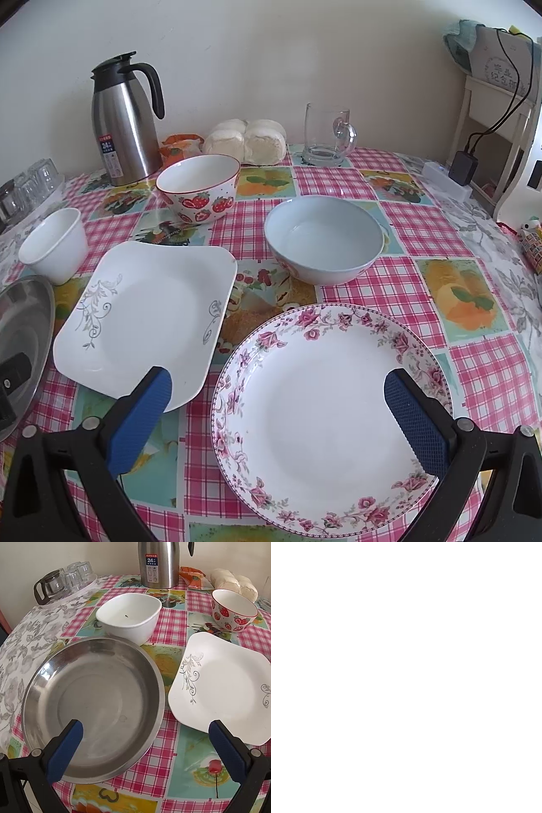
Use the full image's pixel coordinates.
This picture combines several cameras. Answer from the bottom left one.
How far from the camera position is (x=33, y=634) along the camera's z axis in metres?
0.364

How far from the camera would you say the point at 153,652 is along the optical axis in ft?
0.859

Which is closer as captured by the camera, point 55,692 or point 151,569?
point 55,692

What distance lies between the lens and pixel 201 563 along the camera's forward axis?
39.6cm

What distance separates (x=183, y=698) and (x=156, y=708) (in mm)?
40

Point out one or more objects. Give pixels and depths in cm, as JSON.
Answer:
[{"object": "thermos", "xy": [159, 550], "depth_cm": 29.3}]

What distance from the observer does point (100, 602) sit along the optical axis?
0.383 m

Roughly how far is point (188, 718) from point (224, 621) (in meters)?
0.221

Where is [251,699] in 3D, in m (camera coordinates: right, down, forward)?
(0.182, 0.034, 0.181)

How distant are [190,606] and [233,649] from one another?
0.177 meters

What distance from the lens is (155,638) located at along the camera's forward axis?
280 millimetres

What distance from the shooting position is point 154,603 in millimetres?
255

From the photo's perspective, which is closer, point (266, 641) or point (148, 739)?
point (148, 739)

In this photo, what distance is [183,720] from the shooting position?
163mm

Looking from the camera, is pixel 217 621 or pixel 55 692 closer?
pixel 55 692

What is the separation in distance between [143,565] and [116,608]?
211mm

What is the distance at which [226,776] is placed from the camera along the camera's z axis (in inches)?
5.36

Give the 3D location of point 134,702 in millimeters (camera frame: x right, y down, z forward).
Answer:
(-2, 37, 214)
